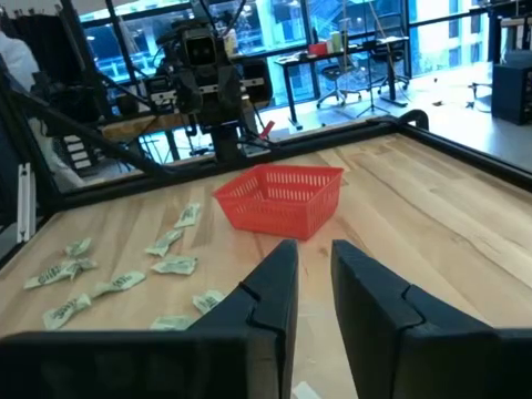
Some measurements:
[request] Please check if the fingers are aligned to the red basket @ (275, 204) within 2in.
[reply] no
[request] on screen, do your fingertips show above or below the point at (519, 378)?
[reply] The fingertips appear above the point at (519, 378) in the frame.
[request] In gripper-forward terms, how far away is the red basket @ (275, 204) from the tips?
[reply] 30.7cm more.
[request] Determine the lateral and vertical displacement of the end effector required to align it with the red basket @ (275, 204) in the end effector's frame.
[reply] It's 2.5cm left and 10.4cm down in the gripper's frame.
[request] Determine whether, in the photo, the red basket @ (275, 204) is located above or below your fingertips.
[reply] In the photo, the red basket @ (275, 204) is above the fingertips.
